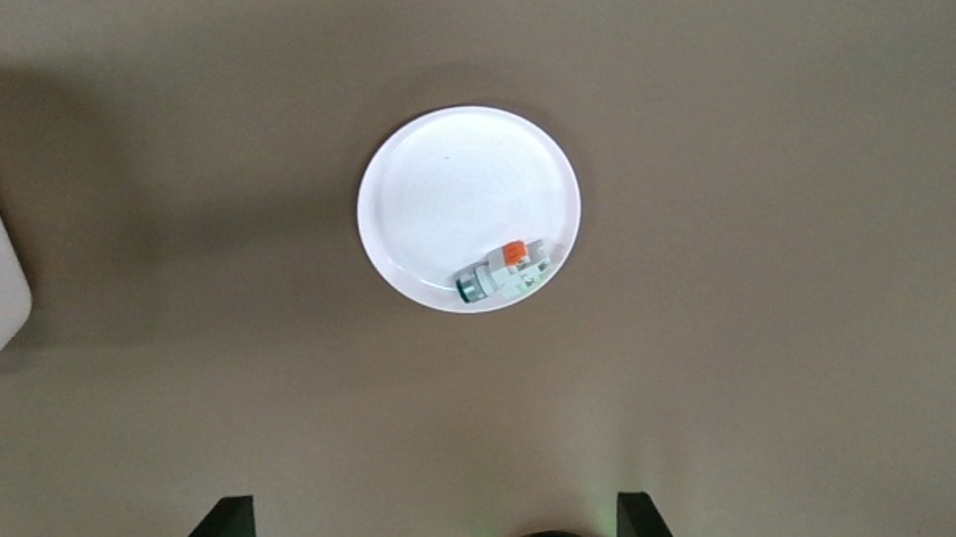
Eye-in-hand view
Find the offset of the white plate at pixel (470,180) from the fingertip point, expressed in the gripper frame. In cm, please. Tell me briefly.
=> 0.9 cm to the right, 10.3 cm up and 36.0 cm forward.
